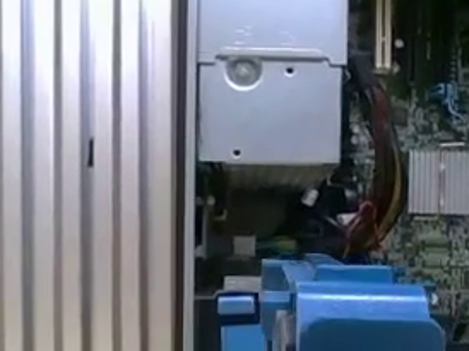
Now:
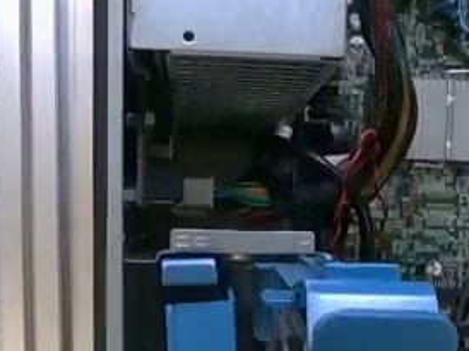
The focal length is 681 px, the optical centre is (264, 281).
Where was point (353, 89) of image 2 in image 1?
[366, 159]
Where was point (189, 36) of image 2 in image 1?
[237, 153]
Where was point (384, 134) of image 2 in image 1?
[380, 201]
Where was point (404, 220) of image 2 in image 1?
[407, 261]
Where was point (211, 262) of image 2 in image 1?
[251, 298]
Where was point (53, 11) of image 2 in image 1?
[137, 103]
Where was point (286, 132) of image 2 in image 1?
[311, 197]
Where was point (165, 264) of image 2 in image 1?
[220, 300]
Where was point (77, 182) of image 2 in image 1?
[154, 232]
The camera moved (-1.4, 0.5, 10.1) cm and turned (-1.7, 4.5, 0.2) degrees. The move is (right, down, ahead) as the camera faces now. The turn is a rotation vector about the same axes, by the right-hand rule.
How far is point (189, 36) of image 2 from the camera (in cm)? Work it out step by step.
Same point in image 1: (237, 153)
Lens distortion: small
Corrected for the turn = (237, 153) rotated by (1.7, -4.5, -0.2) degrees = (182, 131)
Parallax in y = 131 − 36 = 95 px
Pixels from centre = 131 − 281 = -150 px
Depth = (focal length × move down − pixels from centre × move ahead) / parallax = (681 × 0.5 − (-150) × 10.1) / 95 = (340.5 − (-1515)) / 95 = 1855.5 / 95 = 19.5 cm
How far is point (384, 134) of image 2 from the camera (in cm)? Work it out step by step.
Same point in image 1: (380, 201)
Lens distortion: small
Corrected for the turn = (380, 201) rotated by (1.7, -4.5, -0.2) degrees = (326, 181)
Parallax in x = 326 − 384 = -58 px
Pixels from centre = 326 − 264 = 62 px
Depth = (focal length × move right − pixels from centre × move ahead) / parallax = (681 × (-1.4) − 62 × 10.1) / (-58) = (-953.4 − 626.2) / (-58) = -1579.6 / (-58) = 27.2 cm
